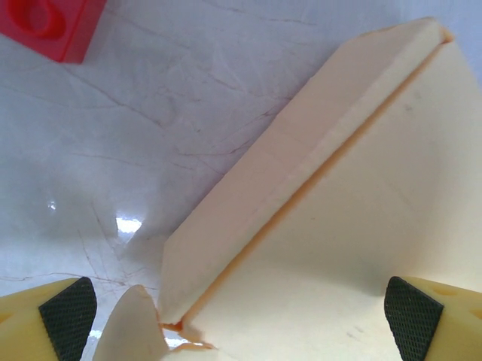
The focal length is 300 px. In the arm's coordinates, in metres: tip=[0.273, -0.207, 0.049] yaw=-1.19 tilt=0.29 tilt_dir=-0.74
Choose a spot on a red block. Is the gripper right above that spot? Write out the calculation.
Red block: pixel (57, 28)
Spot straight below the gripper: (239, 293)
Gap right in the image ≈ -0.041 m
Gap up in the image ≈ 0.076 m
Image right, in the arm's axes = (cos(yaw), sin(yaw)) = (cos(-1.19), sin(-1.19)) = (0.372, -0.928)
Image up, in the arm's axes = (-sin(yaw), cos(yaw)) = (0.928, 0.372)
Move = gap right × image right + gap up × image up = -0.041 × (0.372, -0.928) + 0.076 × (0.928, 0.372) = (0.055, 0.066) m
Target = tip + move = (0.273, -0.207) + (0.055, 0.066) = (0.328, -0.141) m
Distance to move = √(0.055² + 0.066²) = 0.086 m
Lined up (within 0.02 m)? 0.086 ≥ 0.02, so no
